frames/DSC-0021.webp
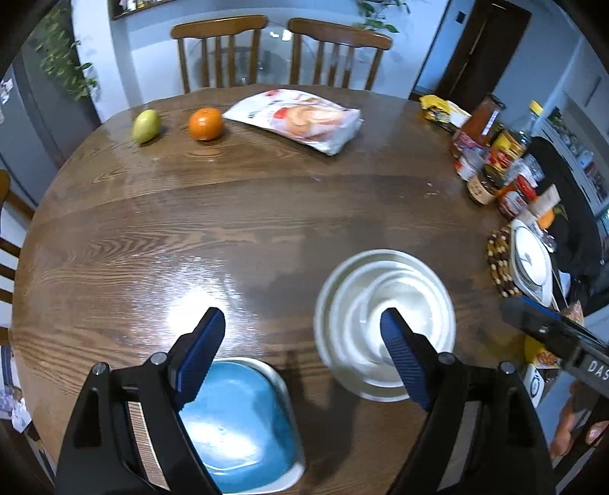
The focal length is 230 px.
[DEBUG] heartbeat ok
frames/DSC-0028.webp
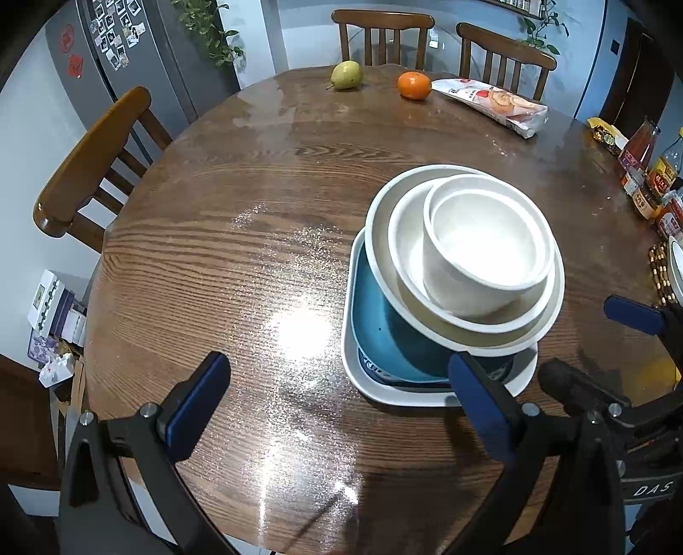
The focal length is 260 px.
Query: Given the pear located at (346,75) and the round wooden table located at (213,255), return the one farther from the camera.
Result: the pear
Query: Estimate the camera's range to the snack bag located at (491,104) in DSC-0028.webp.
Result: about 12.5 in
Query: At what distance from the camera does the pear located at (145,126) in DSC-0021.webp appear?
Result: about 11.7 in
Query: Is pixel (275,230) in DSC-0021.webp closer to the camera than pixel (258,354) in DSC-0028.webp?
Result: no
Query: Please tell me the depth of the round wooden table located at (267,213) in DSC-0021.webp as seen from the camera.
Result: about 11.5 in
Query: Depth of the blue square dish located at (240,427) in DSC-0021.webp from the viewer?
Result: about 6.4 in
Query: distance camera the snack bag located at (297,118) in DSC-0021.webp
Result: about 12.6 in
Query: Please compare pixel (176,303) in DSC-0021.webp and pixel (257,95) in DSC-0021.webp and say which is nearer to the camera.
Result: pixel (176,303) in DSC-0021.webp
